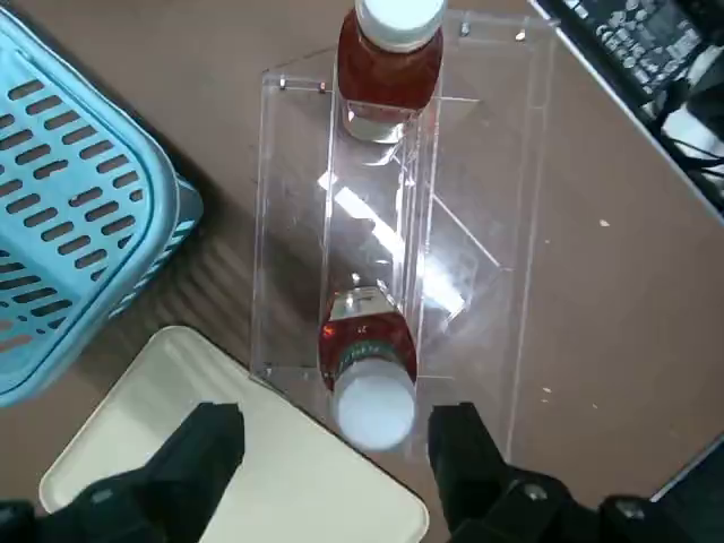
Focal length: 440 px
What is the depth value of the spot at pixel (350, 62)? I need it in centimetres. 24.3 cm
Checking: how far is the spot at pixel (123, 343) from my camera right now? I need it in centimetres. 47.6 cm
What distance is the spot at pixel (459, 371) from the camera at? I need it in centimetres. 49.1 cm
